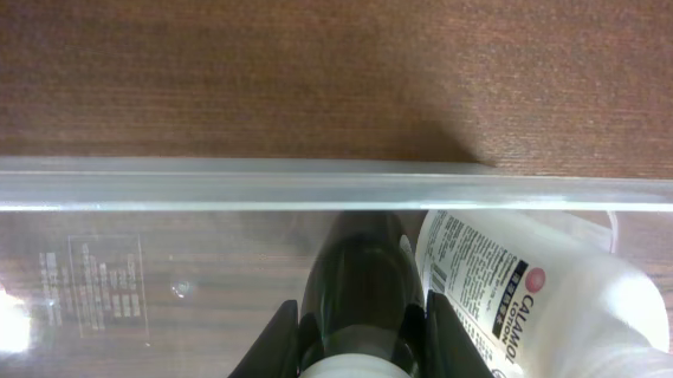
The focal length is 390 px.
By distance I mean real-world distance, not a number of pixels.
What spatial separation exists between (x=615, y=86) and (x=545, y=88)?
36 mm

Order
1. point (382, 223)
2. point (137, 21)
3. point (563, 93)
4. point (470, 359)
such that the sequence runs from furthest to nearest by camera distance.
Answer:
point (563, 93) → point (137, 21) → point (382, 223) → point (470, 359)

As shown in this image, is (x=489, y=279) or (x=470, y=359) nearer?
(x=470, y=359)

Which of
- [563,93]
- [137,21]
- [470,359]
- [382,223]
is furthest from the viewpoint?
[563,93]

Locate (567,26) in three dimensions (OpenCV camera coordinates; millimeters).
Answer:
(106, -75, 172)

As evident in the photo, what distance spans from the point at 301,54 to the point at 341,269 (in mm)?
107

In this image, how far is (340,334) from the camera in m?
0.077

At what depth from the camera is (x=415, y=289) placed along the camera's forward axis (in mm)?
94

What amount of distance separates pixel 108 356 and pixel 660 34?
304 mm

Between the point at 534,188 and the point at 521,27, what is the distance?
0.402ft

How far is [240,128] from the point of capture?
168 millimetres

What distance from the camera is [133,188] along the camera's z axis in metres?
0.073

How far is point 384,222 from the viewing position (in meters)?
0.111

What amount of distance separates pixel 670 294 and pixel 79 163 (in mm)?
305

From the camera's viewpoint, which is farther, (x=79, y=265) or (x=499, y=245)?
(x=79, y=265)

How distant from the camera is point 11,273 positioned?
0.561 feet

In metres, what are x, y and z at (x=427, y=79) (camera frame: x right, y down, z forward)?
(0.041, -0.049, 0.171)

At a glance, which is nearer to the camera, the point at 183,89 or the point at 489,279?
the point at 489,279

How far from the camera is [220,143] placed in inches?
6.62

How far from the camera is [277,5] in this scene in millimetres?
158

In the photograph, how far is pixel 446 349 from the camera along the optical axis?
6.8 cm

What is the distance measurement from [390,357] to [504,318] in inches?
1.95

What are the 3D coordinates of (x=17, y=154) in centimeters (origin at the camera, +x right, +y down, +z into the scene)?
(-13.4, -1.5, 16.1)
